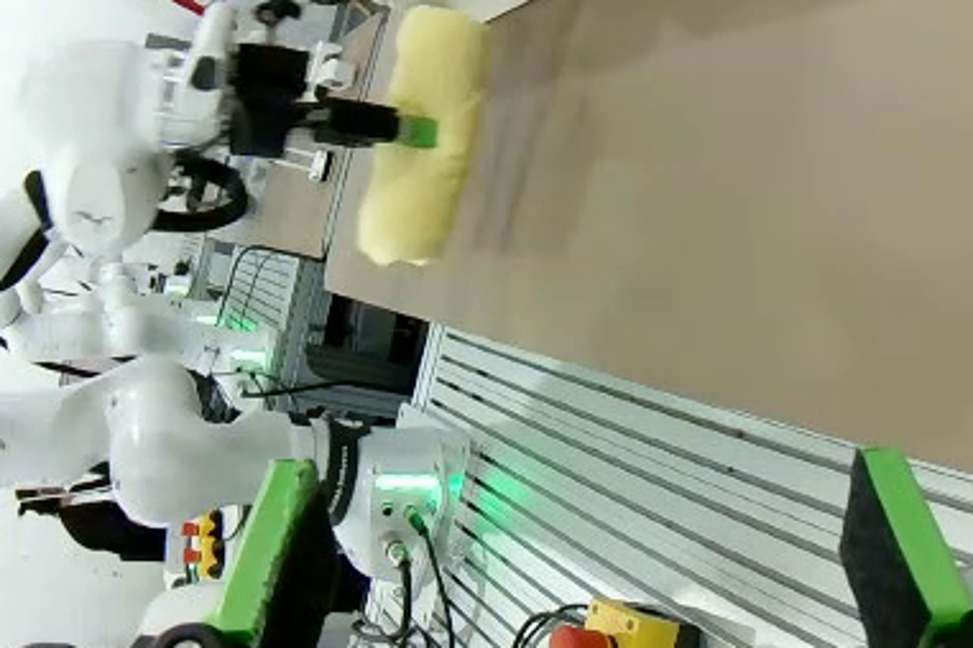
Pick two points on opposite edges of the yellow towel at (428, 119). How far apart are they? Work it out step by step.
Real size ≈ 21.9 cm
Edge pixels: (396, 262), (453, 11)
Apparent size = √((453 − 396)² + (262 − 11)²) = 257 px
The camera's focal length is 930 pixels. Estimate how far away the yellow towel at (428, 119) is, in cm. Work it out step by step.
Distance = focal length × real size / apparent size = 930 × 21.9 / 257 = 79.2 cm
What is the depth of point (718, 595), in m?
0.662
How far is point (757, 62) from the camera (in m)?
0.545
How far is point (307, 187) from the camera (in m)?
2.175
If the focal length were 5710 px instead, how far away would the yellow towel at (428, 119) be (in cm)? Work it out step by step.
Distance = focal length × real size / apparent size = 5710 × 21.9 / 257 = 486.6 cm
